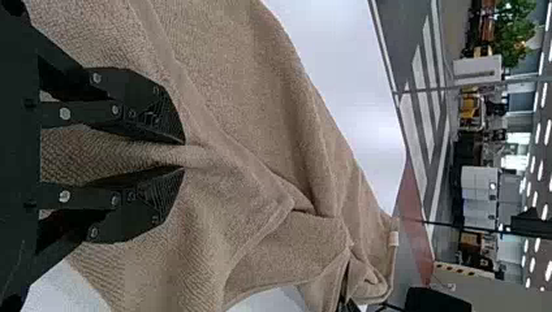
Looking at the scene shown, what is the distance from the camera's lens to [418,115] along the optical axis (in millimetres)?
4481

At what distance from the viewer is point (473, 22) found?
921.0 cm

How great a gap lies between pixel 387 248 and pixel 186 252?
1.404 feet

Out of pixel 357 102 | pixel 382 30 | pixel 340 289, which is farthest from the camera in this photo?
pixel 382 30

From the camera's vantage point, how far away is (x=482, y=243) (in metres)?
7.481

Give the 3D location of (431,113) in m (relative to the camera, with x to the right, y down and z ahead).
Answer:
(2.902, -0.767, 5.236)

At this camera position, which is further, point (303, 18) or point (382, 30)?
point (382, 30)

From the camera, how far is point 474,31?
8.949 metres

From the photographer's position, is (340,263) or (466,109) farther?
(466,109)

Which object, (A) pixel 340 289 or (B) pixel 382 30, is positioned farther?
(B) pixel 382 30

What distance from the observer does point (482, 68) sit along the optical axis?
6.139 m

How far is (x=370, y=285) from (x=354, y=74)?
1.105 feet

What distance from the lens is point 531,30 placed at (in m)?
8.232

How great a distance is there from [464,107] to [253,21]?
29.794 feet

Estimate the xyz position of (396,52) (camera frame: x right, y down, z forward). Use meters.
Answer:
(1.483, -1.263, 3.460)

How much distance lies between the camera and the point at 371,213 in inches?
20.00

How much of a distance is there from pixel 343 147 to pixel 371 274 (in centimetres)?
19.5

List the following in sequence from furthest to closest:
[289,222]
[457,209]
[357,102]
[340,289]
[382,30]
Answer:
1. [457,209]
2. [382,30]
3. [357,102]
4. [340,289]
5. [289,222]

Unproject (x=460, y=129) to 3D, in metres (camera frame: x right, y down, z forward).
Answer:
(5.166, -0.715, 7.853)

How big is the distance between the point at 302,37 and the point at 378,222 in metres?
0.370

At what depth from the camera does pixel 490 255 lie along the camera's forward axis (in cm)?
732.9

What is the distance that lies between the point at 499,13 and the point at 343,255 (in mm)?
12673

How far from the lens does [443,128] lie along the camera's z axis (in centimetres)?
626.3
